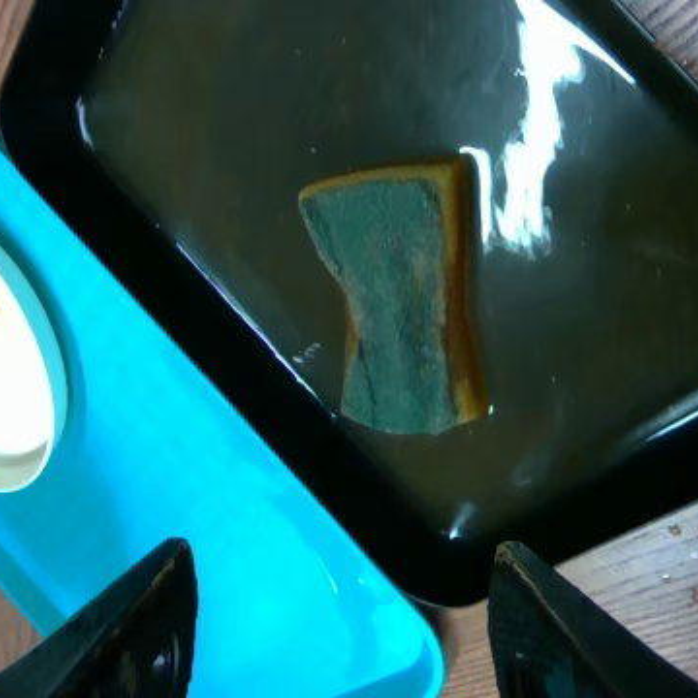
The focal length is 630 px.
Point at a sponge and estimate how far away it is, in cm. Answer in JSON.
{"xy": [386, 214], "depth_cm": 20.9}
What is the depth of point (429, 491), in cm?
27.0
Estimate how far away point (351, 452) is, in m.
0.275
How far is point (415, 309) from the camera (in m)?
0.218
